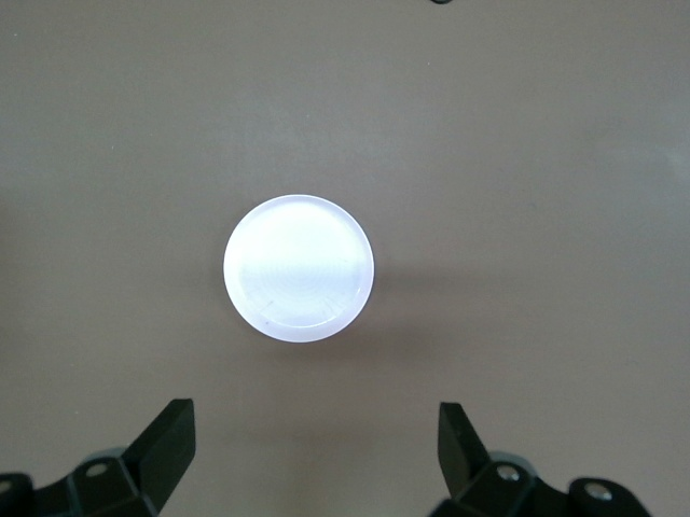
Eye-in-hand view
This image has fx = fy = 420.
In this image, the depth of the spot at pixel [568, 64] is roughly 509 mm.
The estimated distance from the spot at pixel [635, 257] to the spot at pixel [568, 64] is 265 mm.
The spot at pixel [440, 74] appears at a camera distance of 506 mm.
The z-distance from the camera to the spot at pixel [584, 243] is 542 mm.
The image puts the spot at pixel [84, 375] at a depth of 541 mm.
The spot at pixel [667, 284] lies at roughly 554 mm from the camera.
The estimated depth of the spot at pixel [636, 331] from the camera is 562 mm.
